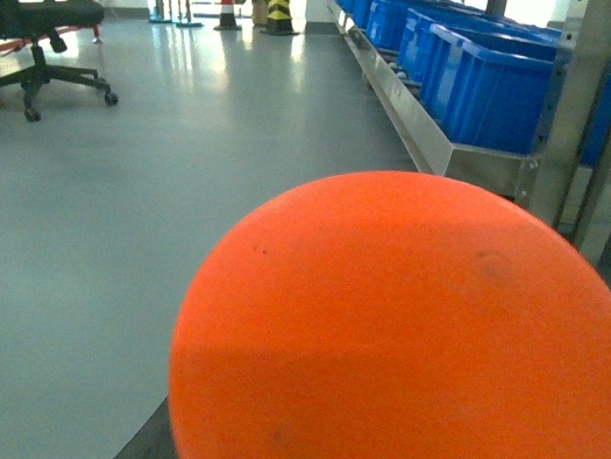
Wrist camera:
Depth-wise, which is further back, the spot at pixel (569, 64) or the spot at pixel (235, 324)?
Answer:
The spot at pixel (569, 64) lies farther out.
How much distance separates the camera from the spot at pixel (448, 73), in centimeters? No need to be exact.
Answer:
It's 93 cm away.
Check: the spot at pixel (499, 179) nearer than 100 cm to camera? Answer yes or no.
Answer:
Yes.
How far do you reckon the spot at pixel (499, 179) is from the spot at pixel (569, 64), in centimeters? No need to be exact.
Answer:
22 cm or so.
Camera-to-spot at pixel (410, 407) range, in centimeters? No need to be exact.
Answer:
Maybe 6 cm.
Depth estimate for the spot at pixel (447, 159), please. I need it in centimeters. No need to be exact.
Answer:
Somewhere near 80 cm.
